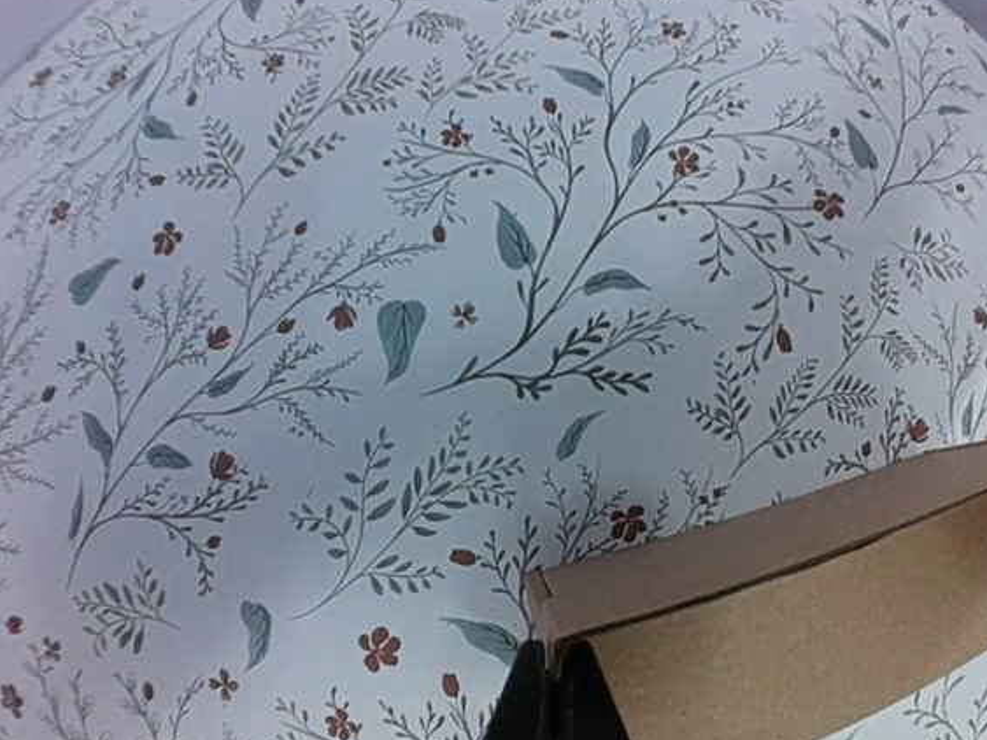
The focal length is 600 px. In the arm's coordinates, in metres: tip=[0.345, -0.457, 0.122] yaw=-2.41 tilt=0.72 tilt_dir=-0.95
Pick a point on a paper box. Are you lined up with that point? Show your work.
Paper box: pixel (747, 635)
Going straight down, the gripper lands at: (523, 594)
Gap right in the image ≈ 0.043 m
Gap up in the image ≈ -0.001 m
Image right, in the arm's axes = (cos(yaw), sin(yaw)) = (cos(-2.41), sin(-2.41)) = (-0.744, -0.668)
Image up, in the arm's axes = (-sin(yaw), cos(yaw)) = (0.668, -0.744)
Move = gap right × image right + gap up × image up = 0.043 × (-0.744, -0.668) + (-0.001) × (0.668, -0.744) = (-0.033, -0.028) m
Goal = tip + move = (0.345, -0.457) + (-0.033, -0.028) = (0.312, -0.485) m
Distance to move = √((-0.033)² + (-0.028)²) = 0.043 m
Lined up (within 0.02 m)? 0.043 ≥ 0.02, so no
